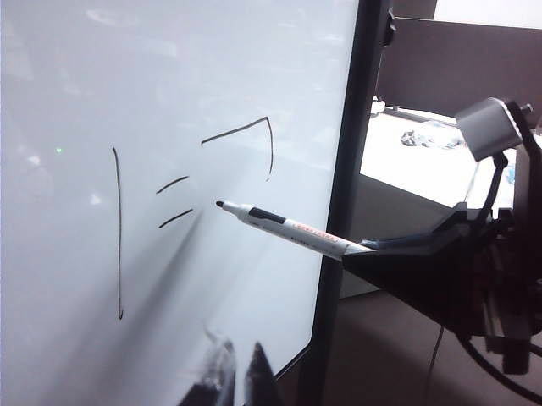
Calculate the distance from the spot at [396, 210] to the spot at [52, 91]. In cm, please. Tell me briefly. Looks like 138 cm.
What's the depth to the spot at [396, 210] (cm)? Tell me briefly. It's 145 cm away.
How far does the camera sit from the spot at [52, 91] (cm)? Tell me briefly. Roughly 20 cm.
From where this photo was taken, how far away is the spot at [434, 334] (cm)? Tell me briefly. The spot at [434, 334] sits about 152 cm away.
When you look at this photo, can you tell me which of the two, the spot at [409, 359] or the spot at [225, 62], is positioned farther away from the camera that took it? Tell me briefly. The spot at [409, 359] is the farther one.
